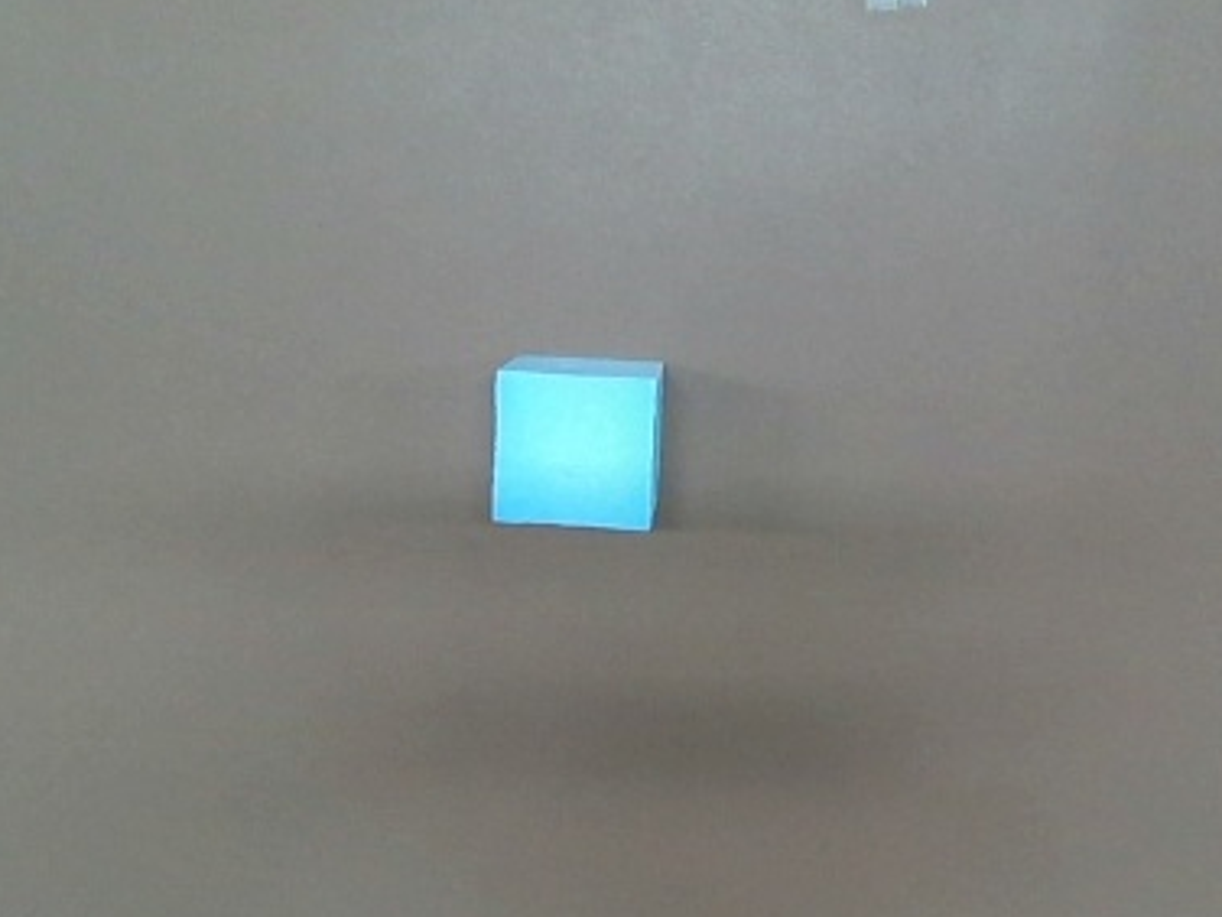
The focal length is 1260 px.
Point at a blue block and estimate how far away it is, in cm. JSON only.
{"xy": [576, 424], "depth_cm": 49.5}
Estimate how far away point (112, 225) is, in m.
0.512
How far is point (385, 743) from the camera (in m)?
0.578
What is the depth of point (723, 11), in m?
0.493
